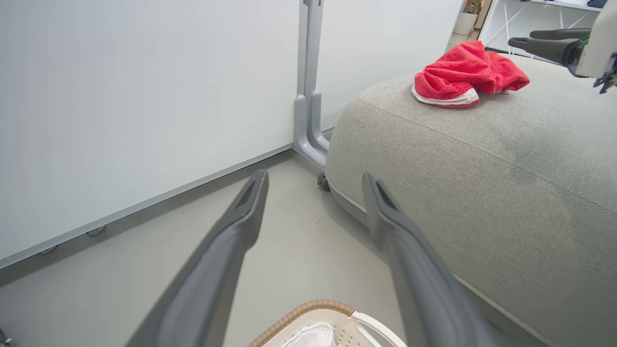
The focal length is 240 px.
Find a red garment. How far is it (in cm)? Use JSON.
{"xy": [458, 72], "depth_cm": 38.0}
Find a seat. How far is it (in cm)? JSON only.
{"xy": [482, 168], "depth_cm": 32.9}
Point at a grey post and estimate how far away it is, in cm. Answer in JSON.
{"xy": [308, 72], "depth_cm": 68.3}
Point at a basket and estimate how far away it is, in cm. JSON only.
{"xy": [308, 306], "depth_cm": 31.4}
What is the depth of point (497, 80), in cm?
39.9
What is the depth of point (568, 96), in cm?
46.0
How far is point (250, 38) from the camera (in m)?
0.519
